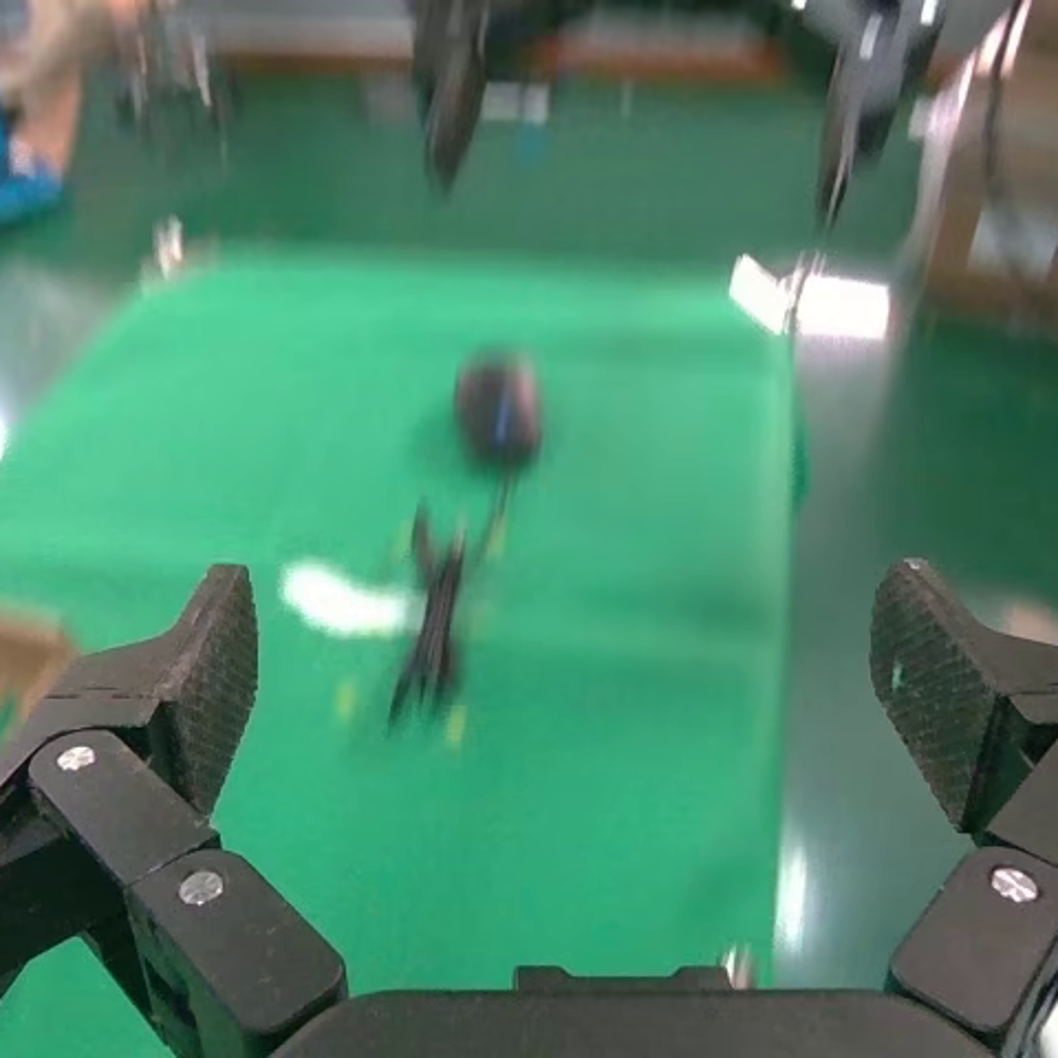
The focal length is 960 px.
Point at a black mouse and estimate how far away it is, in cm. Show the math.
Location: (494, 397)
Endpoints: (498, 360), (498, 466)
Apparent span = 466 - 360 = 106 px
Actual span ≈ 7.4 cm
Distance from the camera = focal length · actual span / apparent span = 960 · 7.4 / 106 = 67.0 cm
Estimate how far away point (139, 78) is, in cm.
344.7
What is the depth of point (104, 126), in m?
3.24
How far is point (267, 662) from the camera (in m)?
0.56
